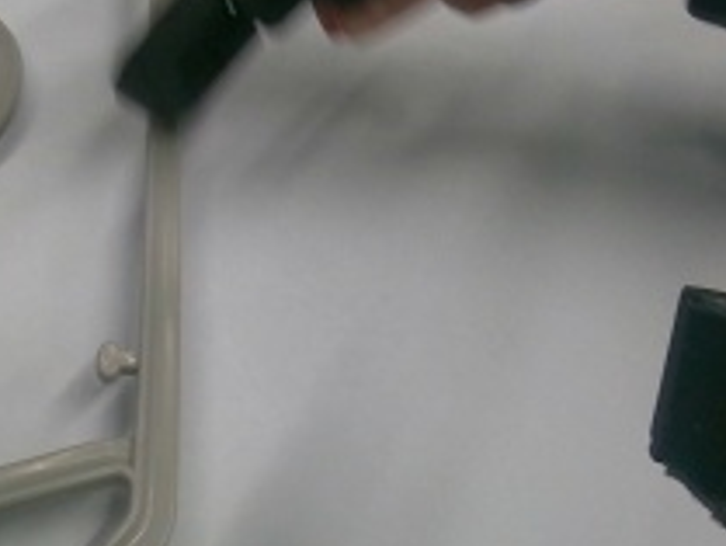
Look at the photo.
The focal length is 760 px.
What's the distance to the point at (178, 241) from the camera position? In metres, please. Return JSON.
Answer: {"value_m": 0.230}
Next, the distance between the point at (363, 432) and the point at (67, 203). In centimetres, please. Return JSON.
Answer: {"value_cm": 11.7}
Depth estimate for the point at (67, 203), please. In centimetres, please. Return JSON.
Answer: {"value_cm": 23.0}
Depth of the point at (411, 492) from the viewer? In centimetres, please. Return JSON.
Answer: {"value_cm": 19.9}
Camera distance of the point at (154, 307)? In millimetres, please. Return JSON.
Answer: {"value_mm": 211}
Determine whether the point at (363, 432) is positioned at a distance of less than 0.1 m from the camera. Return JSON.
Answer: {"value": false}
